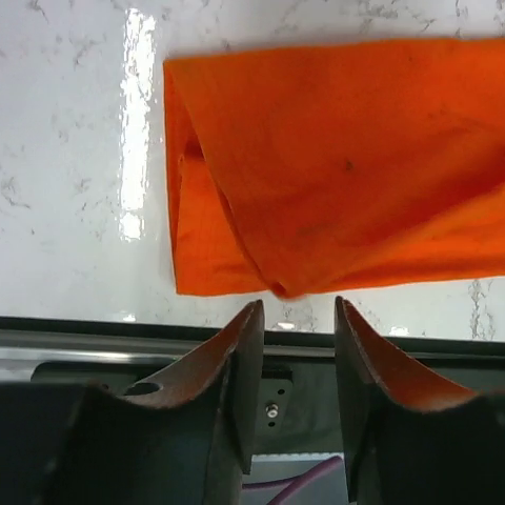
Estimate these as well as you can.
Input: How far does the orange cloth at (376, 163) sit to either side of the jaws in centimeters?
Output: 5 right
Input: How far ahead of your fingertips is the orange cloth at (376, 163), counting only the way the gripper faces in centimeters? Leave out the unit.
Output: 14
